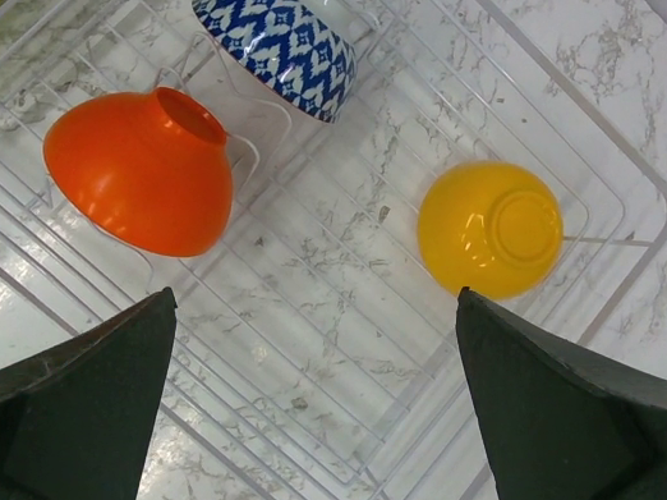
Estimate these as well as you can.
Query: In terms of distance to the camera, which is greater: point [460, 142] or point [212, 188]? Format: JSON
Result: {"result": "point [460, 142]"}
Query: Camera-to-point [372, 209] range (centimetres)? Format: JSON
Result: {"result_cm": 40.1}
Query: Next, the distance between point [369, 111] and point [658, 386]. Give it in centimetres. Format: JSON
Result: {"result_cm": 34.7}
Query: Please determine whether point [311, 69] is closer to the camera than point [369, 111]. Format: JSON
Result: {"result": true}
Query: Range to point [658, 386] (centimetres)? Format: JSON
Result: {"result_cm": 8.2}
